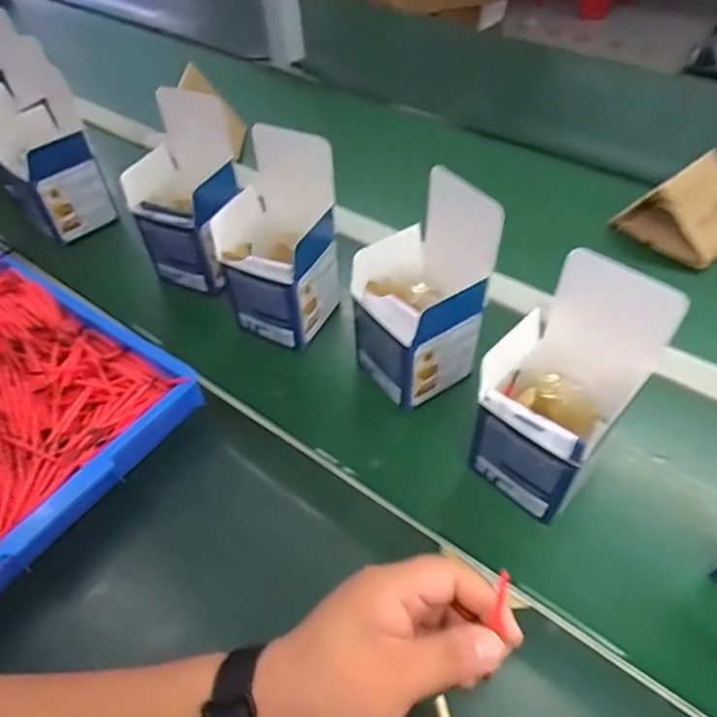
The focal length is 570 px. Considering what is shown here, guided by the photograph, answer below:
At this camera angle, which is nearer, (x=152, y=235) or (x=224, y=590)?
(x=224, y=590)

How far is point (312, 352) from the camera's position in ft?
2.004

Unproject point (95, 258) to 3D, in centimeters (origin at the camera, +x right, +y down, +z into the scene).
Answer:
(-34.2, -13.0, 73.6)

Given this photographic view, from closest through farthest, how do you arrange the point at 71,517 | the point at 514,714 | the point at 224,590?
the point at 514,714, the point at 71,517, the point at 224,590

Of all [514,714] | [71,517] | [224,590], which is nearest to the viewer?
[514,714]

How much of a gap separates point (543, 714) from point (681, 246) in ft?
1.585

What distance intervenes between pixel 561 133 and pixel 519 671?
1091 millimetres

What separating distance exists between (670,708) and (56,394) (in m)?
0.518

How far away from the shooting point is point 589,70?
1137 millimetres

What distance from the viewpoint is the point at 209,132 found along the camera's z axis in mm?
649

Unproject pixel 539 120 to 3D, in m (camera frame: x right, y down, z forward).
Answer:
(0.378, -0.498, 1.187)

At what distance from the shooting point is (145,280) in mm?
716

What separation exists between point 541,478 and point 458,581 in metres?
0.132

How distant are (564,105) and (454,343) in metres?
0.926

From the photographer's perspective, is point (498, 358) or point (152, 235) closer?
point (498, 358)

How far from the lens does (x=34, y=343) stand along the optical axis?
52.5 centimetres

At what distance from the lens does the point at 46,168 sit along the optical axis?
64.5cm

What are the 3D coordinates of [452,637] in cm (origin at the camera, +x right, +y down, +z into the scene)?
(4.9, 14.5, 29.5)

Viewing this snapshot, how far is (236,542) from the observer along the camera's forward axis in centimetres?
48.5

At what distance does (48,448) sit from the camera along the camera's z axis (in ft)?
1.522

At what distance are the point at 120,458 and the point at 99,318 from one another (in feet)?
0.498

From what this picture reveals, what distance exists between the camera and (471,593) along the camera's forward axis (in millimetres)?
304

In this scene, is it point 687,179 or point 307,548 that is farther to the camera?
point 687,179
